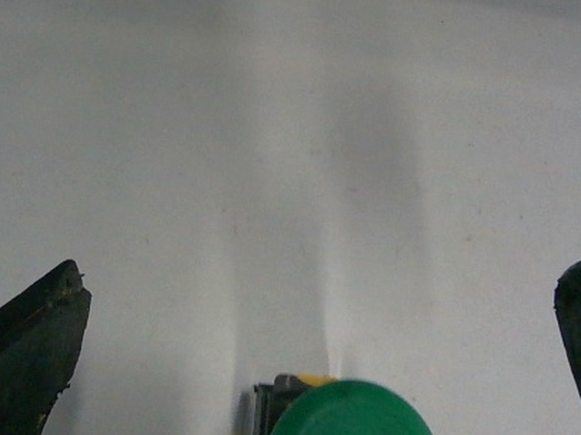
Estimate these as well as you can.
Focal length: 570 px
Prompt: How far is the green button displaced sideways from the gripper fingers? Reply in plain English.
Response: That's 0.006 meters to the right.

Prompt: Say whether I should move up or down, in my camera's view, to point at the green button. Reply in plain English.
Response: Go down.

